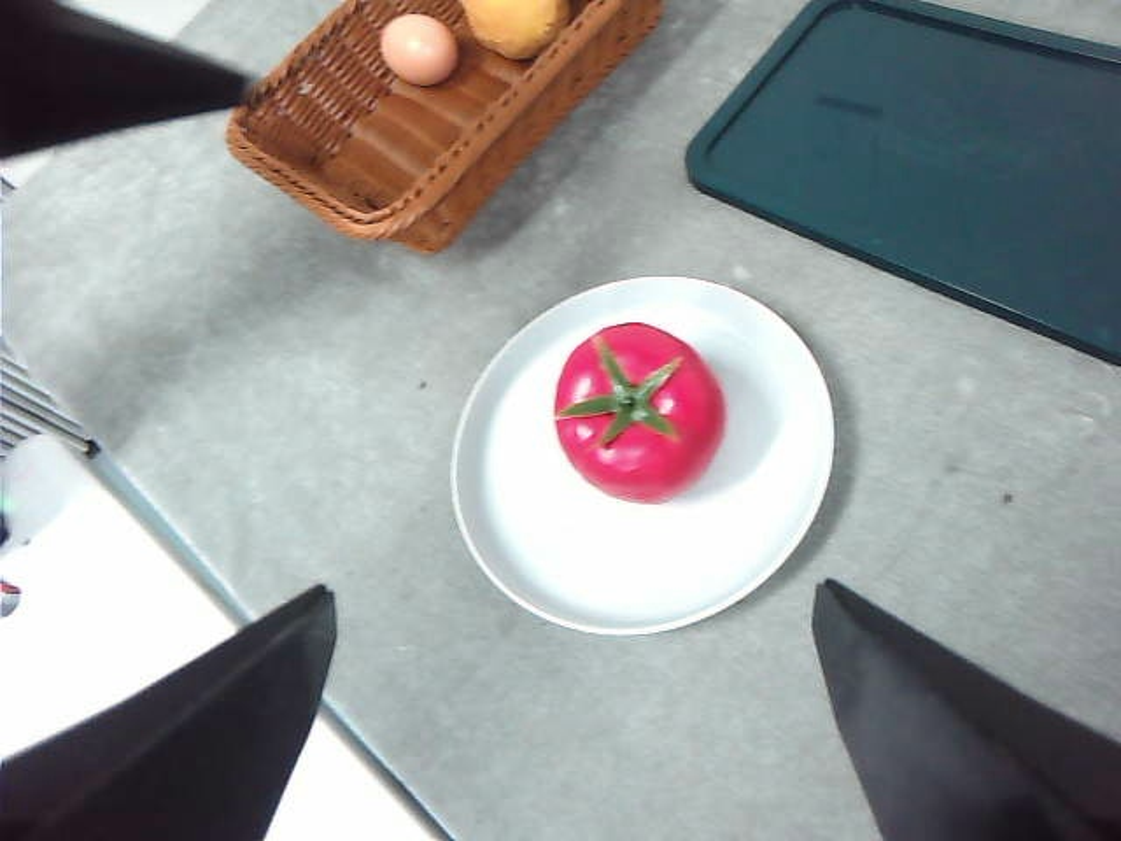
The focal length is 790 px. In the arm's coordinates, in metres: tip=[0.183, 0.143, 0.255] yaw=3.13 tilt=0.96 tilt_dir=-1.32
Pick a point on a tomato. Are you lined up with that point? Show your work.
Tomato: at (640, 412)
Where the gripper would land if lowered straight down: (774, 785)
Error right in the image ≈ -0.031 m
Error up in the image ≈ 0.138 m
Image right, in the arm's axes = (cos(yaw), sin(yaw)) = (cos(3.13), sin(3.13)) = (-1.000, 0.012)
Image up, in the arm's axes = (-sin(yaw), cos(yaw)) = (-0.012, -1.000)
Move = error right * image right + error up * image up = -0.031 * (-1.000, 0.012) + 0.138 * (-0.012, -1.000) = (0.029, -0.138) m
Target = tip + move = (0.183, 0.143) + (0.029, -0.138) = (0.212, 0.005) m
Length of the move = sqrt(0.029^2 + (-0.138)^2) = 0.141 m
Lined up (within 0.02 m)? 0.141 >= 0.02, so no
